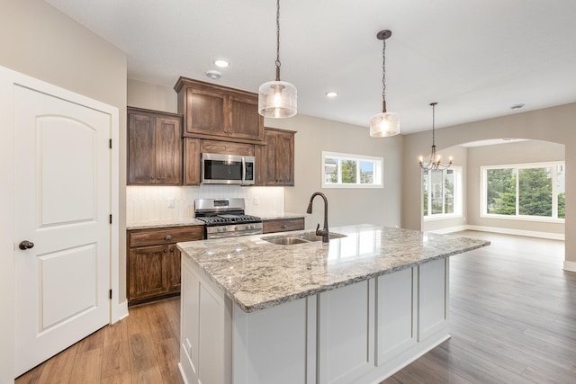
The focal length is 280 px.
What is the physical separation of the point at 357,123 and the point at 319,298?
202 inches

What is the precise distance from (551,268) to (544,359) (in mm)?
3460

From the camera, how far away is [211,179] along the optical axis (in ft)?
12.4

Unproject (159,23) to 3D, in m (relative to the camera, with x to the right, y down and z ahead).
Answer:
(-1.12, -1.47, 2.41)

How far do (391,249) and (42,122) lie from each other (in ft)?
9.13

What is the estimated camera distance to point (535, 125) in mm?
4906

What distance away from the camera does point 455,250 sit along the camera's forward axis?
1912 millimetres

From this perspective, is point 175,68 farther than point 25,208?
Yes

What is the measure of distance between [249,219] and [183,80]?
78.8 inches

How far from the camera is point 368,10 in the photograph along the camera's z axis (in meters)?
2.21

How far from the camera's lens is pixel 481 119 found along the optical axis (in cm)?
557

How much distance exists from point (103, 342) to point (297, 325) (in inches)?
78.8

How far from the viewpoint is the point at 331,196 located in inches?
226

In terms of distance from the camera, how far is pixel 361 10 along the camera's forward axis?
7.25ft

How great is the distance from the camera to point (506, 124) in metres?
5.27

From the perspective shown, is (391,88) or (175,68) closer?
(175,68)

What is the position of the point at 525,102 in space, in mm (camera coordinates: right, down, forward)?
(3862, -1466, 4480)

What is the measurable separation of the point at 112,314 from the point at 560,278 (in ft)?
19.7

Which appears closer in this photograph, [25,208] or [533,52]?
[25,208]

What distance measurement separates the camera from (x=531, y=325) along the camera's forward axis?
2697 mm

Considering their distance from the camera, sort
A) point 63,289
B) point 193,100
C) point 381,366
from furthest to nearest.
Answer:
1. point 193,100
2. point 63,289
3. point 381,366

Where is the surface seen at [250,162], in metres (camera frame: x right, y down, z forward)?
(-0.56, -0.44, 4.11)

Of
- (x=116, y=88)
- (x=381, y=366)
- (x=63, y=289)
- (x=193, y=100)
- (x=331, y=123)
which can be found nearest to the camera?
(x=381, y=366)
